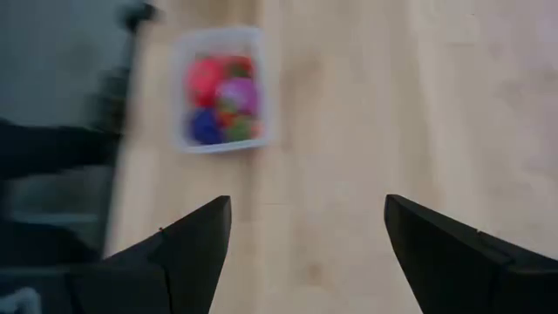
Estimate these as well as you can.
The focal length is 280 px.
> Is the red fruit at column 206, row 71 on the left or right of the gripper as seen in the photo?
Left!
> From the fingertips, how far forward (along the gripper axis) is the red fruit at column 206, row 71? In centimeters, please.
About 27.3 centimeters.
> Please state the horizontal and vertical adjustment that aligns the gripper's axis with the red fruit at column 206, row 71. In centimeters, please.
Left 10.4 centimeters; up 3.4 centimeters.
